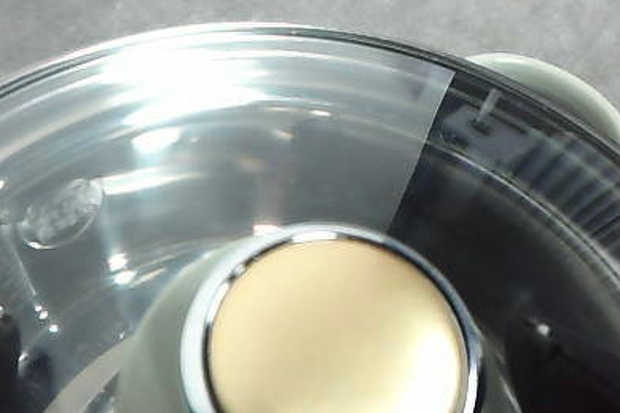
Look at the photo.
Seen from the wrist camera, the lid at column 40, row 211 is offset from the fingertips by six centimetres left.
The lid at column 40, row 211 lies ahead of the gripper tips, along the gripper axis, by seven centimetres.
